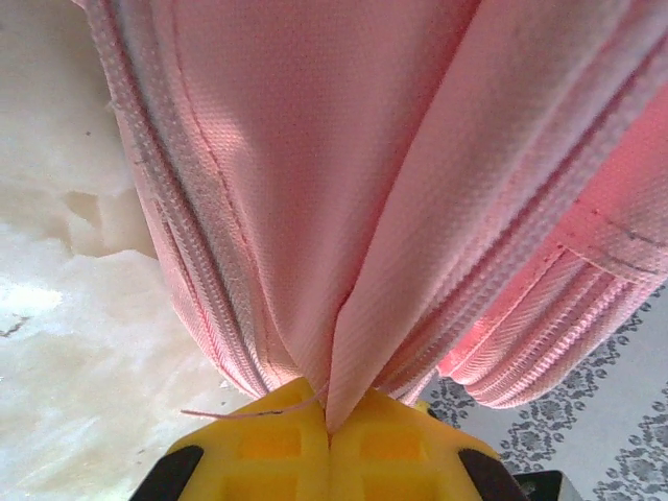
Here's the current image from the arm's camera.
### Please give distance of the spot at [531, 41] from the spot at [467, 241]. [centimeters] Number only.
3.0

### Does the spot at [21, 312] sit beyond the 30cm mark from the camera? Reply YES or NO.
NO

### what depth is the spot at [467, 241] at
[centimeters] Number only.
6.8

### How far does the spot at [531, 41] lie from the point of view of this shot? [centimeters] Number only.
5.5

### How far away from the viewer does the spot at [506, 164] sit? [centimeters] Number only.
6.1

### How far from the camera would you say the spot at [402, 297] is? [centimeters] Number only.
7.2

